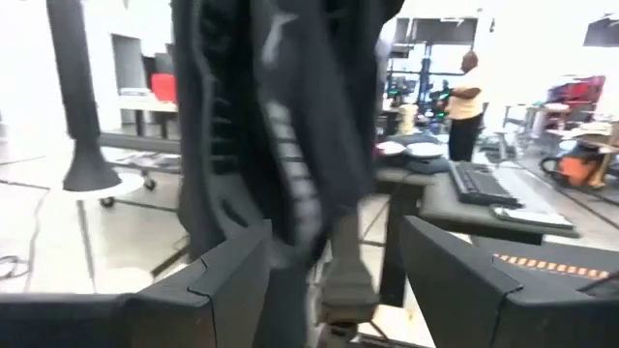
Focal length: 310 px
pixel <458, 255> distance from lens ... 2.9 inches
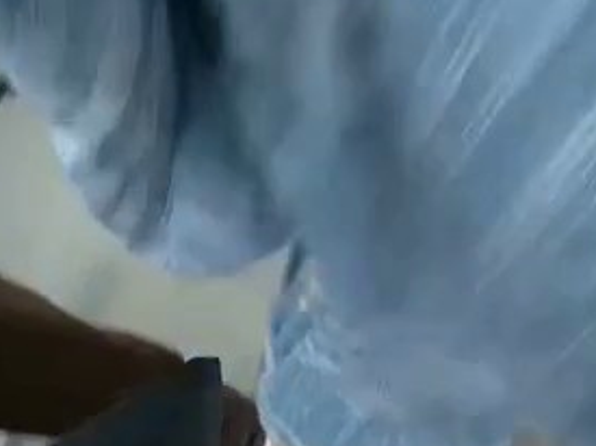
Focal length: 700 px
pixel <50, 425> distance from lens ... 31.8 inches
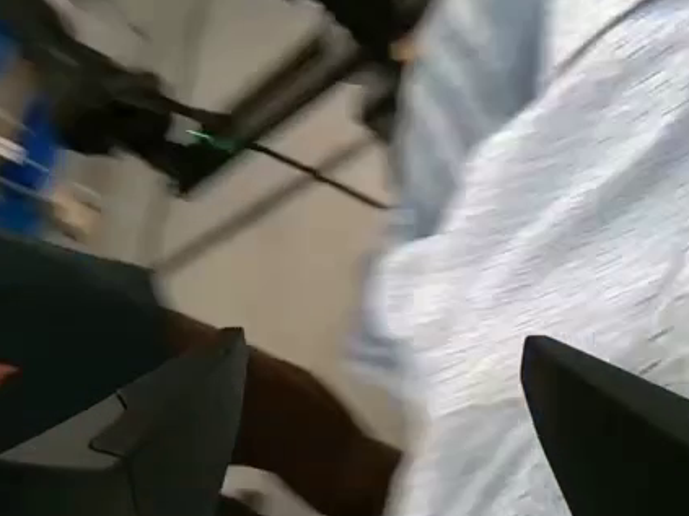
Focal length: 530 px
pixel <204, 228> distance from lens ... 86.9 inches
